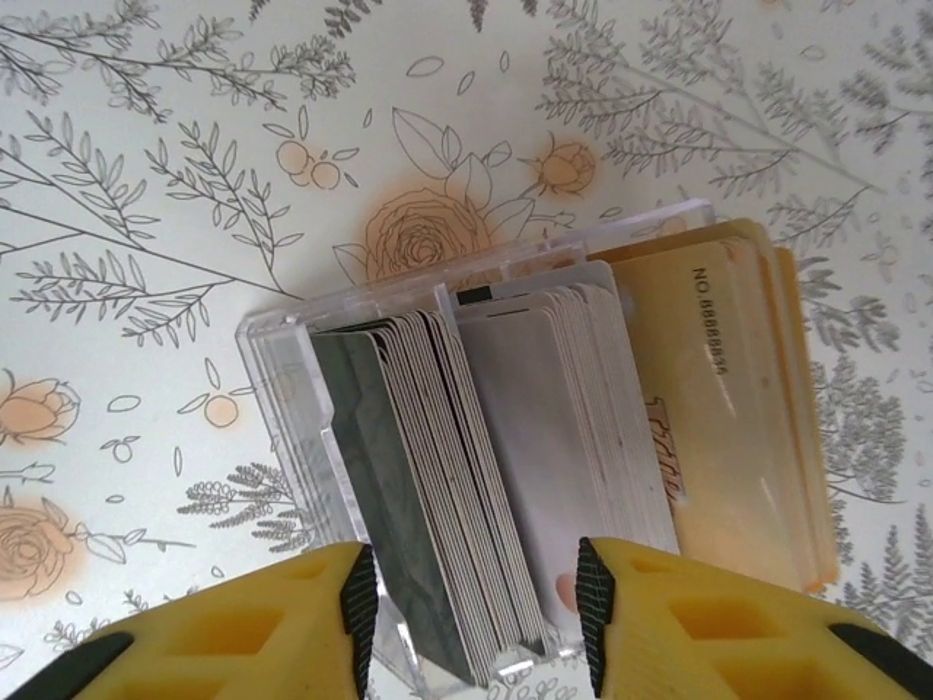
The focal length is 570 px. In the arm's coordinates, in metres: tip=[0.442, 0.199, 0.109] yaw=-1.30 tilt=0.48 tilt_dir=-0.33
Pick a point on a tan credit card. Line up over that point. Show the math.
Tan credit card: pixel (688, 331)
Going straight down, the gripper lands at: (435, 509)
Gap right in the image: about 0.059 m
Gap up in the image: about 0.037 m
Image right, in the arm's axes = (cos(yaw), sin(yaw)) = (cos(-1.30), sin(-1.30)) = (0.267, -0.964)
Image up, in the arm's axes = (-sin(yaw), cos(yaw)) = (0.964, 0.267)
Move = gap right * image right + gap up * image up = 0.059 * (0.267, -0.964) + 0.037 * (0.964, 0.267) = (0.051, -0.047) m
New position = tip + move = (0.442, 0.199) + (0.051, -0.047) = (0.493, 0.152) m
Distance to move = sqrt(0.051^2 + (-0.047)^2) = 0.069 m
Lined up already (within 0.02 m)? 0.069 >= 0.02, so no
